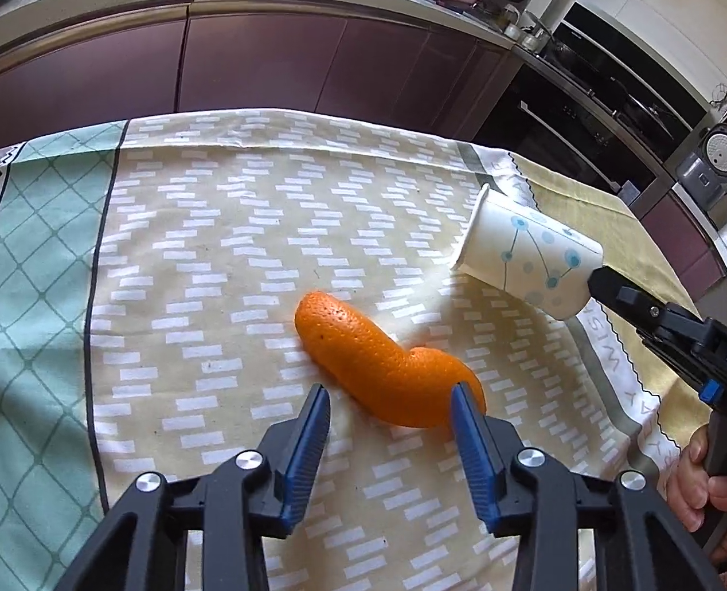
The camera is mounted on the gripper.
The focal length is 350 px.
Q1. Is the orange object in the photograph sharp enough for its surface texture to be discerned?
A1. Yes, the small dimples on its surface are clearly visible.

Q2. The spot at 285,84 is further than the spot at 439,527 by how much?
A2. 0.447 m

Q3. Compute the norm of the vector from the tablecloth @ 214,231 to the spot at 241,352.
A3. 0.063 m

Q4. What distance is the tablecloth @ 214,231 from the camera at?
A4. 0.156 m

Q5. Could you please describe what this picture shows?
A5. A black gripper with two jaws is positioned around a curved, glossy orange object on a patterned tablecloth in a kitchen, while a second black gripper at the right, with a person's hand beside it, is at the base of a tilted white paper cup with blue dots.

